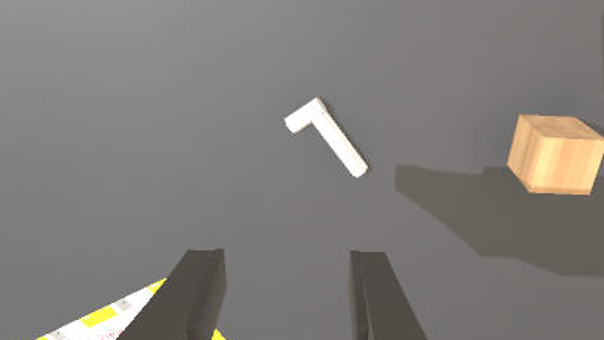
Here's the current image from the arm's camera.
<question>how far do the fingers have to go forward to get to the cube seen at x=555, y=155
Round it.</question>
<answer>8 centimeters</answer>
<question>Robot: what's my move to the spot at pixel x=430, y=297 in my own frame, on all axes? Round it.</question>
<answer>right 8 centimeters / down 11 centimeters / forward 11 centimeters</answer>
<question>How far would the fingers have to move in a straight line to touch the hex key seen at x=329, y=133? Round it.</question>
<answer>10 centimeters</answer>
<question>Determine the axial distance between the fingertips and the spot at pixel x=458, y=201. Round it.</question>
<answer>11 centimeters</answer>
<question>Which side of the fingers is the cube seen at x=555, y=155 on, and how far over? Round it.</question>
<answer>right 11 centimeters</answer>
